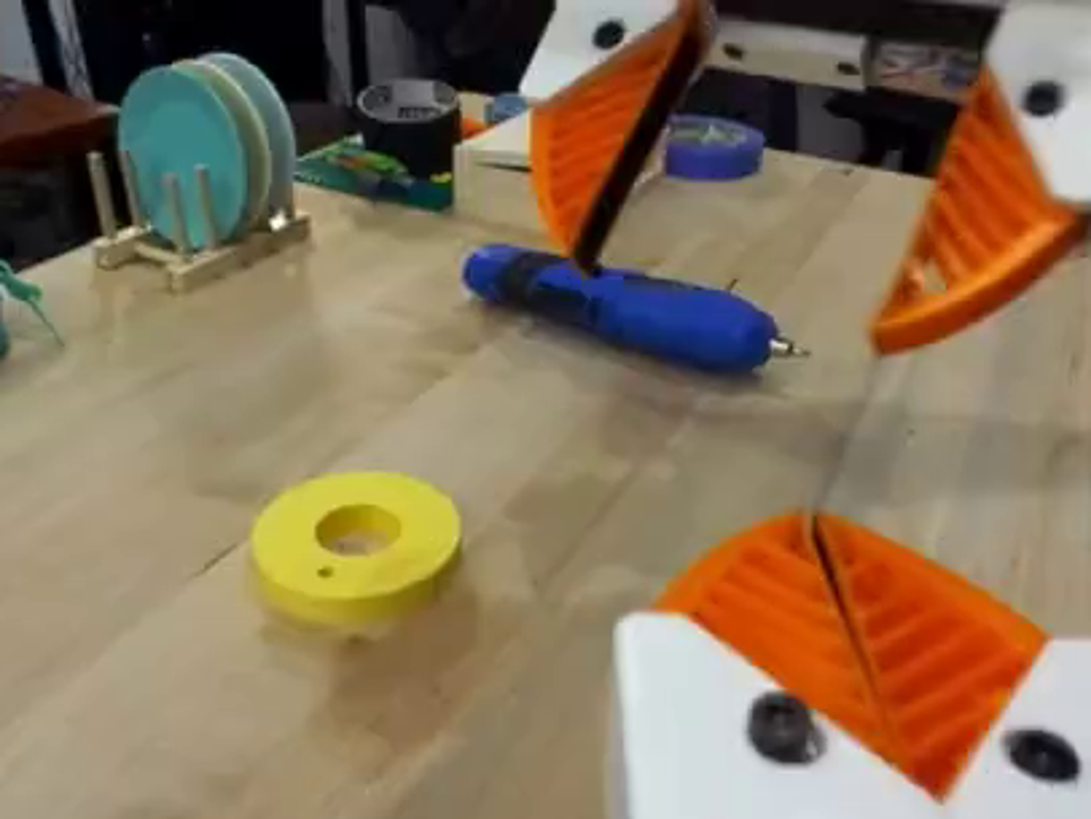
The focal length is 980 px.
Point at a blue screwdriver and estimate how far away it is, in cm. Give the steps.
Location: (622, 310)
Endpoints: (459, 274), (785, 347)
Apparent size = √((785 − 459)² + (347 − 274)²) = 334 px
True size ≈ 21.4 cm
Distance = focal length × true size ÷ apparent size = 980 × 21.4 ÷ 334 = 62.8 cm
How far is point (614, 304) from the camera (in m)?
0.584
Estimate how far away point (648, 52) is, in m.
0.301
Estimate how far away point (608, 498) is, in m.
0.480
